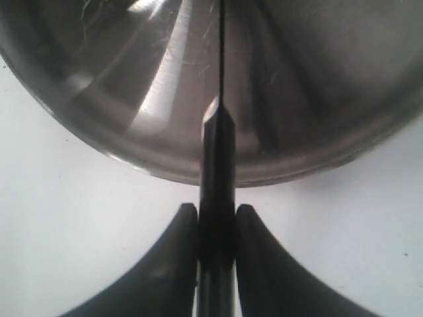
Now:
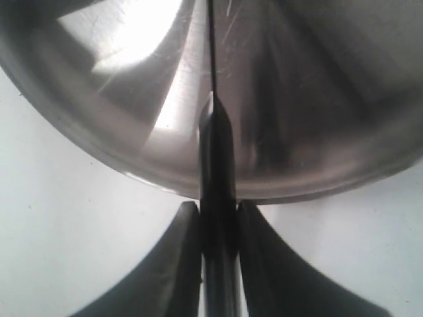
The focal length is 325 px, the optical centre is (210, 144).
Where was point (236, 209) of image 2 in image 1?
on the gripper
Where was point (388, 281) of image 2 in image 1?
[335, 251]
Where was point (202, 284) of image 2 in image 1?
moved
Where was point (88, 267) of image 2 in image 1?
[57, 244]
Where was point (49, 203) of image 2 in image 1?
[18, 180]
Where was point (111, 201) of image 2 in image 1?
[81, 178]
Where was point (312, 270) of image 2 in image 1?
on the gripper
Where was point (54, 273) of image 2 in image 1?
[22, 250]
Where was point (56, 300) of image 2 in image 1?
[23, 278]
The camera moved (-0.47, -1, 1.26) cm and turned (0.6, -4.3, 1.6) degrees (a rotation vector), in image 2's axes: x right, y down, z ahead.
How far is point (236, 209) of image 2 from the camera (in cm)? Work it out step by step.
Same point in image 1: it moves with the camera, so can't triangulate
Depth ≈ 11.0 cm
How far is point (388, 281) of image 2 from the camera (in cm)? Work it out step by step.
Same point in image 1: (335, 251)
Lens distortion: small
Without the rotation = (335, 251) rotated by (-0.6, 4.3, -1.6) degrees = (368, 254)
Disparity in y = 254 − 281 = -27 px
Pixels from centre = 254 − 144 = 110 px
Depth = (focal length × move down − pixels from centre × move ahead) / disparity = (325 × (-1) − 110 × 1.26) / (-27) = (-325 − 138.6) / (-27) = -463.6 / (-27) = 17.2 cm
